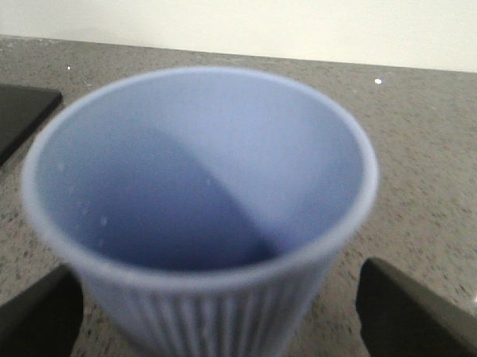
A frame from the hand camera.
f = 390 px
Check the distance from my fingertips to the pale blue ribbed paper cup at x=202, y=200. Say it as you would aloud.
Four centimetres

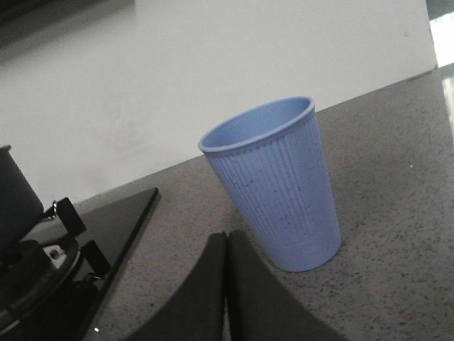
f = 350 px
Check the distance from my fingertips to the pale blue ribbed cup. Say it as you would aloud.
Nine centimetres

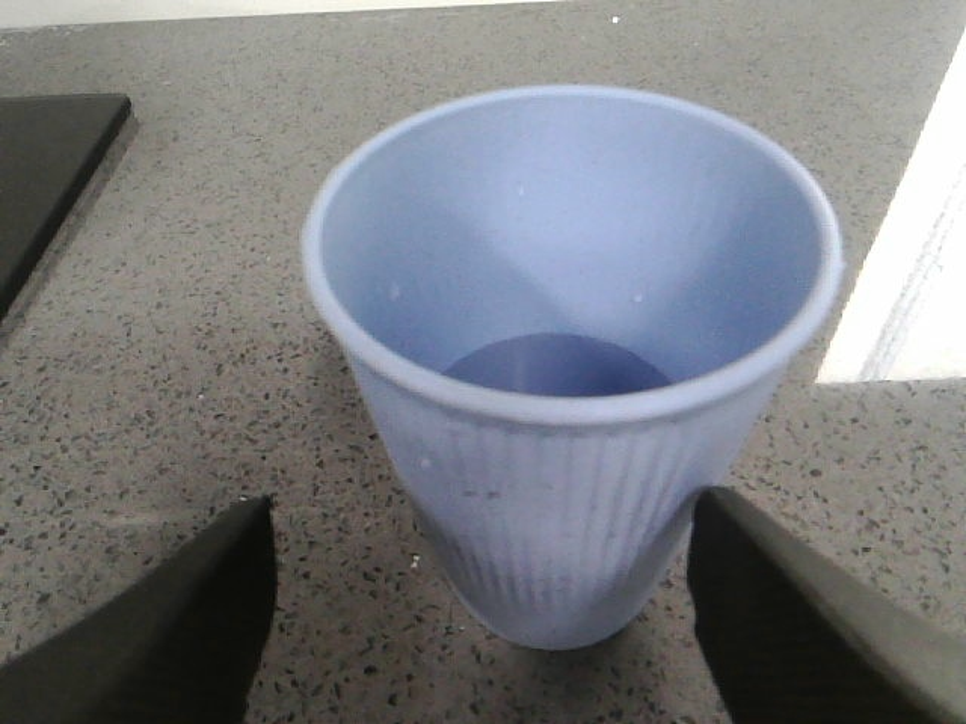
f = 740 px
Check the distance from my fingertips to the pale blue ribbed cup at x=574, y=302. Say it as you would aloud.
Seven centimetres

